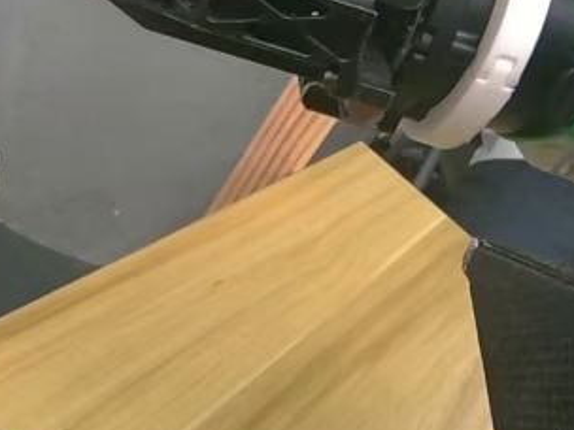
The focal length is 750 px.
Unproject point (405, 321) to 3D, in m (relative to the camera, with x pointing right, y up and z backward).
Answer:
(0.080, -0.073, -0.530)

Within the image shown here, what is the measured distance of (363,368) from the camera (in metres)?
0.48

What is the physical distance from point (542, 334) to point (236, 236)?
1.515ft

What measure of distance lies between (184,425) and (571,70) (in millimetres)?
287

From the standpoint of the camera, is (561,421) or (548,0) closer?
(561,421)

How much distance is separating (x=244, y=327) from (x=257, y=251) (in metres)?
0.08

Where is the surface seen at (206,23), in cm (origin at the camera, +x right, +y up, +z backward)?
(-1.8, 4.3, -16.6)

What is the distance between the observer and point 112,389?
15.92 inches

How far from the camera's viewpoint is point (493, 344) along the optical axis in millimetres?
105

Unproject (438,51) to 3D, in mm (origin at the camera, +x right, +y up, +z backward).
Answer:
(36, 39, -182)

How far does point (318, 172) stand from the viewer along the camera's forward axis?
64.8cm

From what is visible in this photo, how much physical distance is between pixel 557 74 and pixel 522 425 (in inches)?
4.86

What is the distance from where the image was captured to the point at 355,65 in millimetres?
177

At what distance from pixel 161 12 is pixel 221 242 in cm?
38.1

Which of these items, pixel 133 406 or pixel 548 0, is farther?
pixel 133 406

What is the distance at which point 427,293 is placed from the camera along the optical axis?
56.0 cm

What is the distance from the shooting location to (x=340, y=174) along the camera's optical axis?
2.149 feet

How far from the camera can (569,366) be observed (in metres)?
0.09

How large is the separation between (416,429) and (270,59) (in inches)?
13.17

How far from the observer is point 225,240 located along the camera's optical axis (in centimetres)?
54.2

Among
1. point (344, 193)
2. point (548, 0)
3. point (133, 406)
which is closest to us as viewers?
point (548, 0)

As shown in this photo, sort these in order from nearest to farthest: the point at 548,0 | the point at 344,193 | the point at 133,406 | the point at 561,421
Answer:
the point at 561,421 < the point at 548,0 < the point at 133,406 < the point at 344,193
